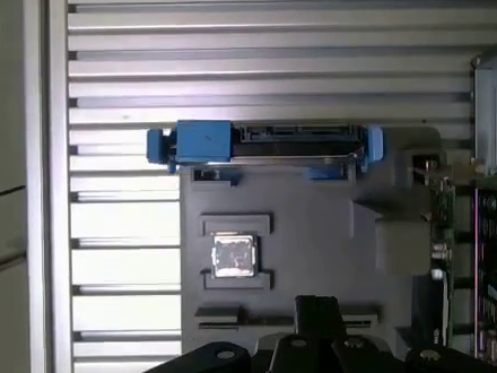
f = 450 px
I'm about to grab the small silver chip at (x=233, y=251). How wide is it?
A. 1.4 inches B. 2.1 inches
A.
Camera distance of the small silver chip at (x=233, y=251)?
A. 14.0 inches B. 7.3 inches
A.
